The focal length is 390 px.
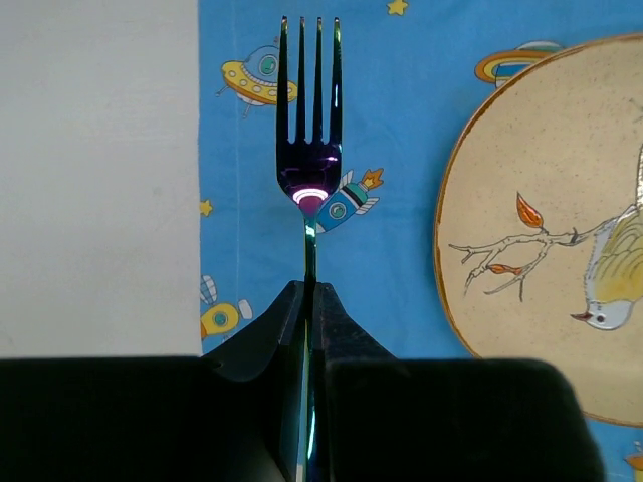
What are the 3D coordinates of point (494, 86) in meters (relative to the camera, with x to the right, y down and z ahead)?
(0.099, -0.093, 0.227)

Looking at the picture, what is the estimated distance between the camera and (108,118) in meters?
0.30

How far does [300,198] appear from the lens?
143mm

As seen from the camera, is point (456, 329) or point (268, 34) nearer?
point (456, 329)

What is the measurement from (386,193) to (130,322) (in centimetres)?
22.1

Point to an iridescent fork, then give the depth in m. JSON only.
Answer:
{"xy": [309, 151], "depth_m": 0.138}

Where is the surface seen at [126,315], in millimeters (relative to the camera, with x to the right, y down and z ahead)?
(-156, 54, 307)

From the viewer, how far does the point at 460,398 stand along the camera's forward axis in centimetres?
3.2

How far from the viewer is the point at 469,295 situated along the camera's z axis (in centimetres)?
22.7

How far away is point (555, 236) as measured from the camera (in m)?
0.22

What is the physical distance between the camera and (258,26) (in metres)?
0.26

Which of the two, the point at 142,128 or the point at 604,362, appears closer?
the point at 604,362

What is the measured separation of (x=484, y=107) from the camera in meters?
0.21

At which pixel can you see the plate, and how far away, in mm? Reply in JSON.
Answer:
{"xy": [543, 231], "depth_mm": 219}

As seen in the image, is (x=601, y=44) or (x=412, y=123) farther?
(x=412, y=123)

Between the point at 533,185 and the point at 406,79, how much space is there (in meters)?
0.10

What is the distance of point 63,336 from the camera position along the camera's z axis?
0.33m

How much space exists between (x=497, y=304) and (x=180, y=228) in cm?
22.0

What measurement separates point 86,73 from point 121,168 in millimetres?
78
